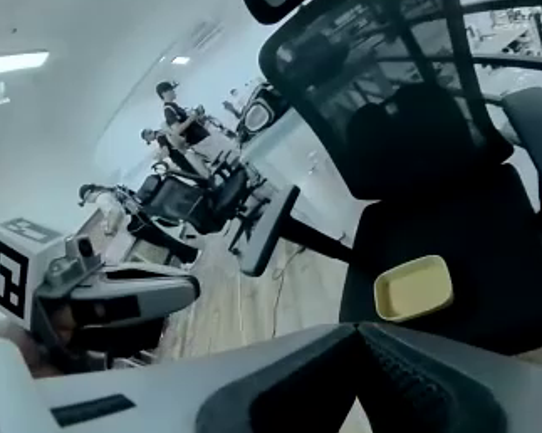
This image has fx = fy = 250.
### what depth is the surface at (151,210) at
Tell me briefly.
It's 2403 millimetres away.

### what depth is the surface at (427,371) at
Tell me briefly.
It's 59 millimetres away.

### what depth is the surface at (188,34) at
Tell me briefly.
It's 3245 millimetres away.

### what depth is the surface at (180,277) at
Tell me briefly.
It's 225 millimetres away.

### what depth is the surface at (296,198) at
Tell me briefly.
It's 626 millimetres away.

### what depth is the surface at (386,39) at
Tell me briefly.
It's 478 millimetres away.

